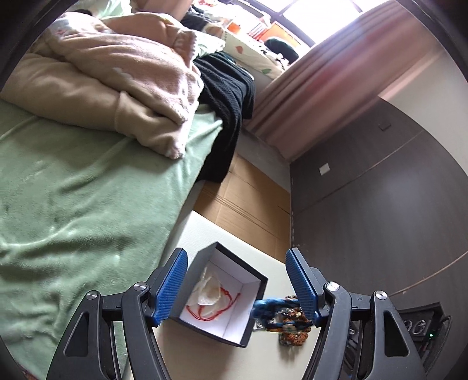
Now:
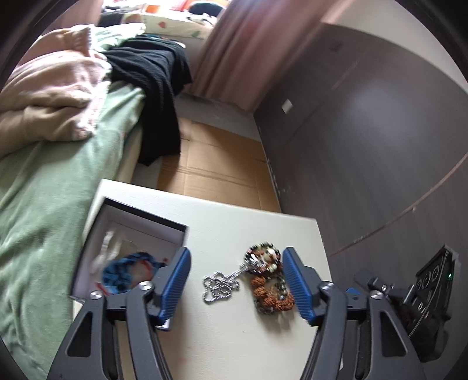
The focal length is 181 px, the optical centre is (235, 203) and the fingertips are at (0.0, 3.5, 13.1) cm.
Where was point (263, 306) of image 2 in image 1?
[285, 339]
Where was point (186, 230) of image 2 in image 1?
[267, 281]
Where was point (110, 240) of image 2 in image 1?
[205, 273]
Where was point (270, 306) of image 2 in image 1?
[290, 340]
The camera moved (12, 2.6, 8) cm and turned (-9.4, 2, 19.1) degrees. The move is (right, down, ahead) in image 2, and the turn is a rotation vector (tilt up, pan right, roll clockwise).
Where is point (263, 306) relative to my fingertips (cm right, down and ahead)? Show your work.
Same point in image 1: (285, 339)
Lens distortion: too large to triangulate
Estimated depth: about 22.4 cm
Right of the camera: about 4.0 cm
Down from the camera: about 14.6 cm
From the fingertips = (right, down, depth) - fingertips = (4.0, 14.6, 22.4) - (0.0, 3.5, 13.1) = (4.0, 11.1, 9.3) cm
Is that point where the fingertips would close? no
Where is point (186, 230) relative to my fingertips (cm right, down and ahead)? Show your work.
Same point in image 1: (267, 281)
Lens distortion: too large to triangulate
Estimated depth: about 18.6 cm
Right of the camera: about -5.3 cm
Down from the camera: about 2.9 cm
From the fingertips = (right, down, depth) - fingertips = (-5.3, 2.9, 18.6) - (0.0, 3.5, 13.1) = (-5.3, -0.6, 5.5) cm
Is that point where the fingertips would close? no
